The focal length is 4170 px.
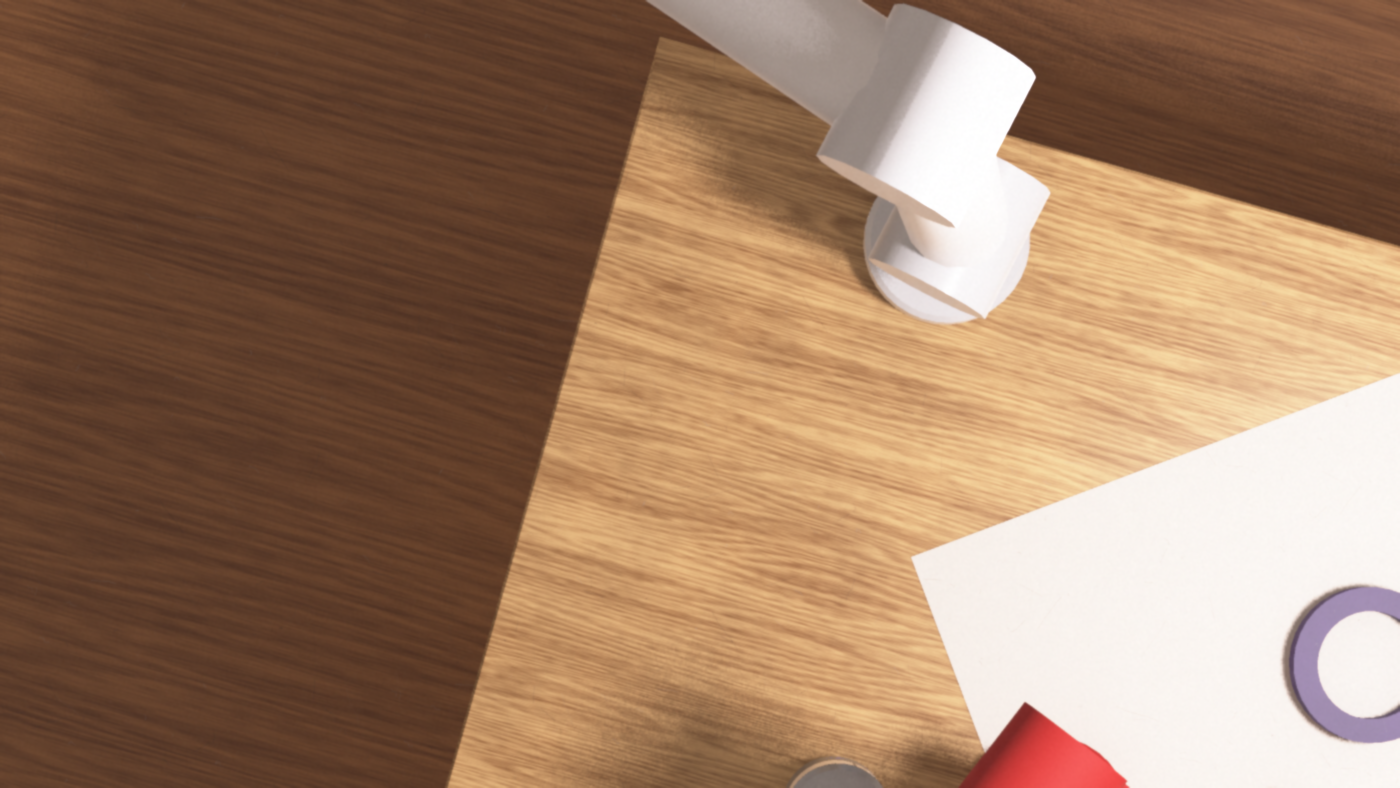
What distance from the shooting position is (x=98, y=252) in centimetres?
364.5

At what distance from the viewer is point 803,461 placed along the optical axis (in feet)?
9.732

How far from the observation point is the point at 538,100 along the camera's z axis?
3.650 meters

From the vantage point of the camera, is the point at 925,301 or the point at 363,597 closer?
the point at 925,301

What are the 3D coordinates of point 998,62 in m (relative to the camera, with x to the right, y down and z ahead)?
(0.165, -0.184, 2.307)

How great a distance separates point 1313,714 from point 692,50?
0.644 metres

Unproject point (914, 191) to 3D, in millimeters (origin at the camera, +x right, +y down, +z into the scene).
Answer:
(118, -112, 2300)

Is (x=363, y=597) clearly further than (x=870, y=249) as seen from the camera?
Yes

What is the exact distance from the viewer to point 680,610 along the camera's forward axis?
2.962m

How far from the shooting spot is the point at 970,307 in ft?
9.116

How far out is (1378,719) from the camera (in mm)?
2934

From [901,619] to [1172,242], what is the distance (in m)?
0.331

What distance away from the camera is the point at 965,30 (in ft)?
7.550

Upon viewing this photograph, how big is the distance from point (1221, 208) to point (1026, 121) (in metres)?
0.690

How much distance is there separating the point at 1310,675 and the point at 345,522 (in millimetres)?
1022

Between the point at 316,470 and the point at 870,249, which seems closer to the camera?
the point at 870,249

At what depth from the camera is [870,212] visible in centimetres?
294.2

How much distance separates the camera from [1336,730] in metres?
2.934

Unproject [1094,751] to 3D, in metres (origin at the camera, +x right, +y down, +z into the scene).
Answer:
(0.277, 0.251, 2.926)

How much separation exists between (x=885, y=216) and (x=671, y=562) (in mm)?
289

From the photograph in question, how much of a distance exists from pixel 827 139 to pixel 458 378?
134.2 cm
